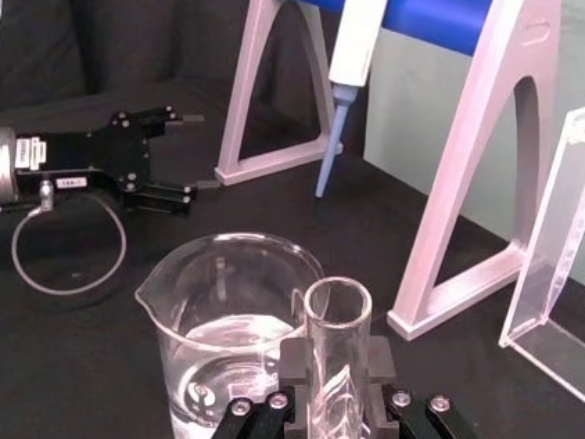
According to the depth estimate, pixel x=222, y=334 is 35.0 centimeters from the camera.
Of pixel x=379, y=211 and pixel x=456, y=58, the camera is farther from pixel x=456, y=58.
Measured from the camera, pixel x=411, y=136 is 98.8 centimeters away.
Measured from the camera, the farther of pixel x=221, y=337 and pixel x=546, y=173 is pixel x=546, y=173.
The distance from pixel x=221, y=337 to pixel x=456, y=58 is 66.9 centimeters.
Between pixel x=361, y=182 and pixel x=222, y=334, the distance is 31.6 centimeters.
